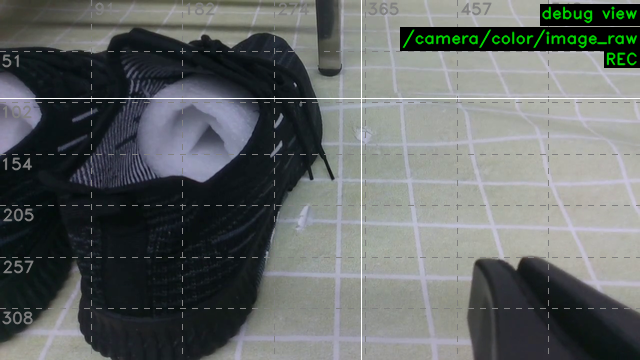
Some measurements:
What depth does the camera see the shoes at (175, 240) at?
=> 194mm.
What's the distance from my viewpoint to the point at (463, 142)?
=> I'd estimate 343mm.
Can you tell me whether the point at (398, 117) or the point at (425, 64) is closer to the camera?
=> The point at (398, 117), it seems.
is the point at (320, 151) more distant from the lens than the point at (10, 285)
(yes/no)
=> yes
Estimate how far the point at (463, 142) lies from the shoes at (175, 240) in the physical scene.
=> That's roughly 231mm.
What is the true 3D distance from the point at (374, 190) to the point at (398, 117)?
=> Just about 87mm.
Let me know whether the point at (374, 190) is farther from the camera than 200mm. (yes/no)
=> yes
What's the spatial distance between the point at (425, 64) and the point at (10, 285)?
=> About 364mm, straight-line.
